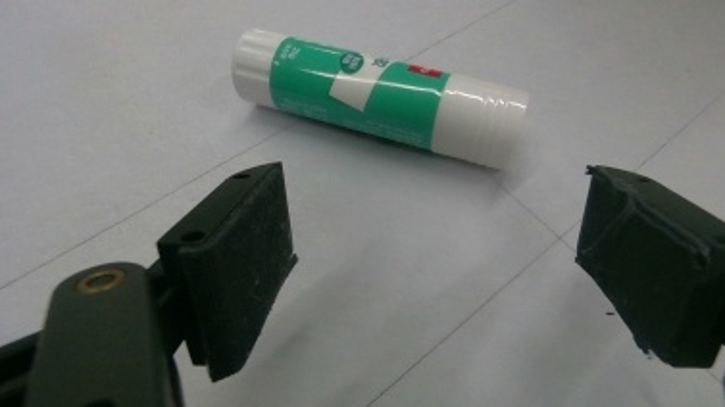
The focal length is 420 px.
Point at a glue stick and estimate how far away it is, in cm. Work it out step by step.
Location: (445, 112)
Edge pixels: (233, 60), (518, 131)
Size in the image = √((518 - 233)² + (131 - 60)²) = 294 px
Real size ≈ 9.6 cm
Distance from the camera = focal length × real size / size in the image = 420 × 9.6 / 294 = 13.7 cm
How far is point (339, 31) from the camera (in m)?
0.173
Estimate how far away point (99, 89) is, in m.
0.157
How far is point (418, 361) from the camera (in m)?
0.113
